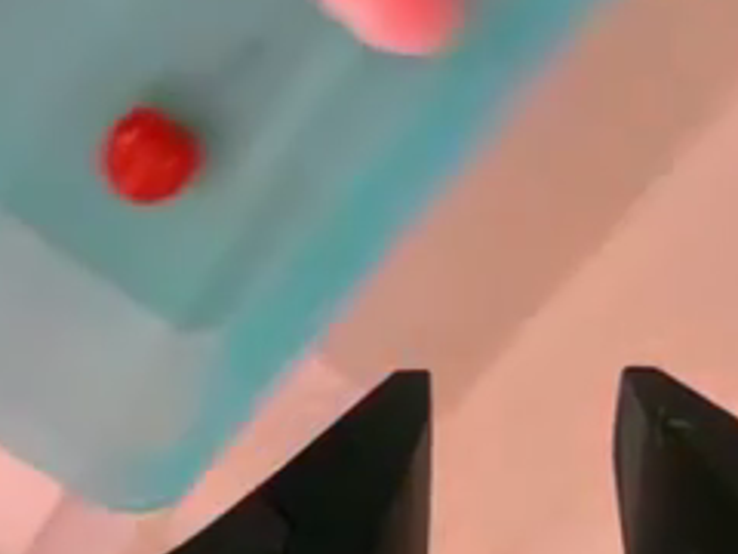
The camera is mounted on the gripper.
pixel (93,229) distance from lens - 28.9 cm
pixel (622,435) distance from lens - 10.2 cm
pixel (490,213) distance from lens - 27.4 cm
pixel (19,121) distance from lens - 27.6 cm
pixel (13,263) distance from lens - 29.6 cm
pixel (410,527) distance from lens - 8.1 cm
